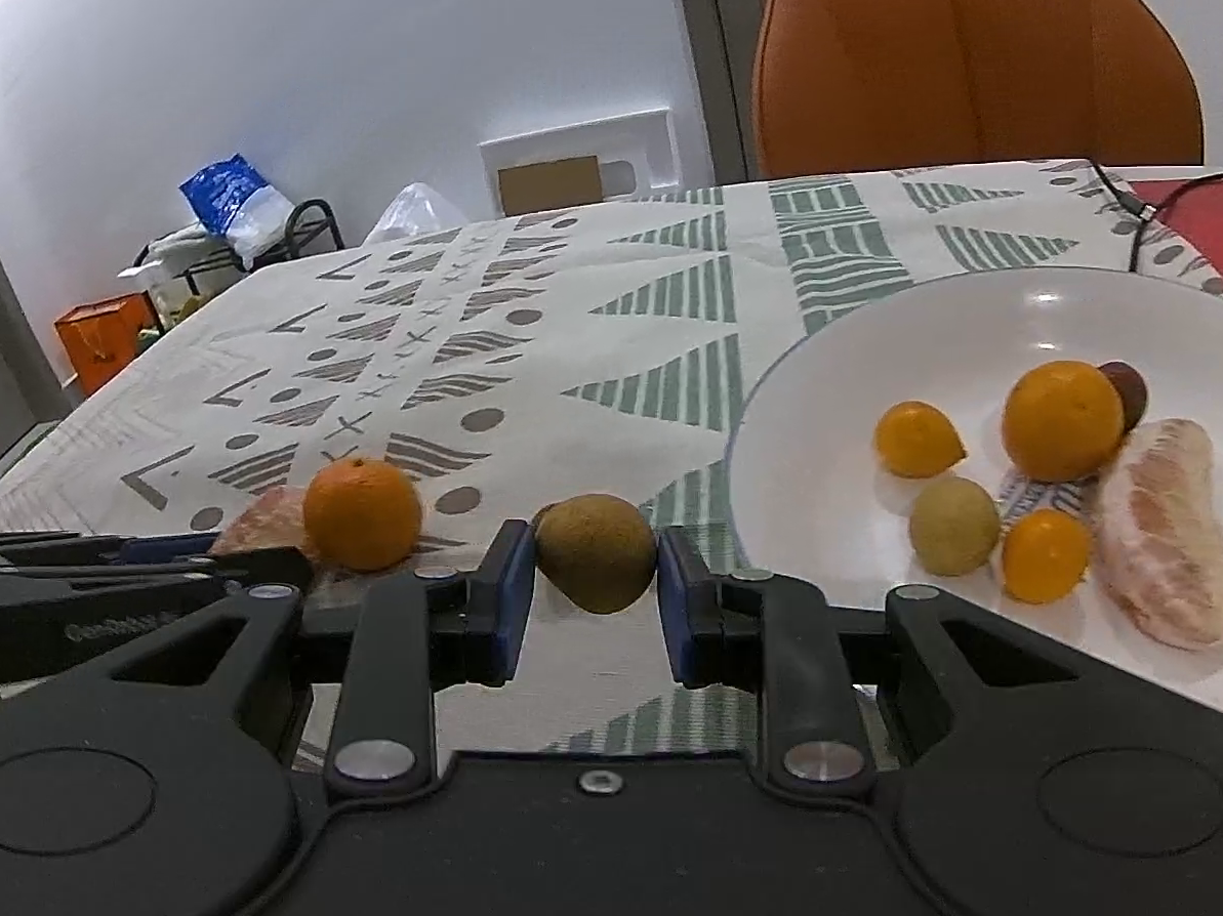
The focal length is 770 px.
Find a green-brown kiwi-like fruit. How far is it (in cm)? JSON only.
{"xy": [593, 542], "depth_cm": 13.1}
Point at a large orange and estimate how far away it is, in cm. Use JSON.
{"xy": [1066, 417], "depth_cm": 18.9}
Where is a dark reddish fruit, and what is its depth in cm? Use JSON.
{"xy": [1134, 394], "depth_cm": 19.6}
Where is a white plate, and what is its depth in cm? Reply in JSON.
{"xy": [815, 468], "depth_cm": 21.6}
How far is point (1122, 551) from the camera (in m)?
0.16
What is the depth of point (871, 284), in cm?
33.8
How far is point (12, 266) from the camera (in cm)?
212.5
